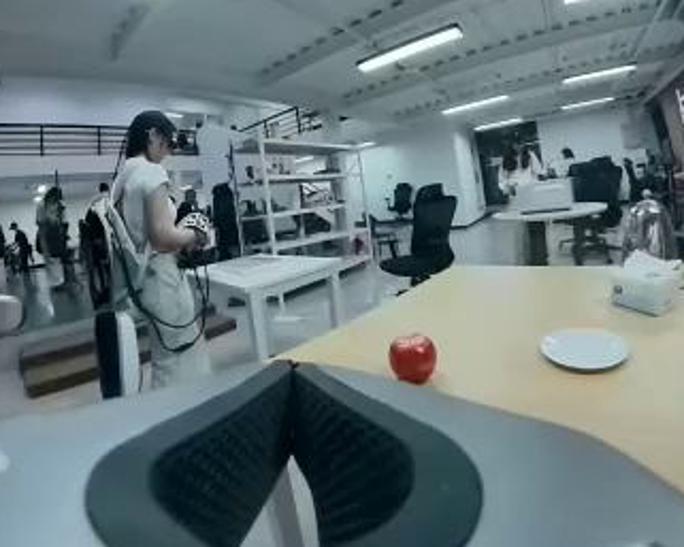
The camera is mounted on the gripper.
From this vantage point, how far off is the spot at x=510, y=54 in m?
3.46 metres
From this vantage point, how far off is the spot at x=263, y=30 in m?
2.53 metres
From this vantage point, how far off is the spot at x=13, y=169 in m?
4.64 metres
From this vantage point, how far off is the spot at x=574, y=75 in m?
3.94 metres
From this vantage point, how far off is the spot at x=335, y=133 in m?
4.92 metres
From this vantage point, how far off is the spot at x=111, y=216 in m?
1.03 metres
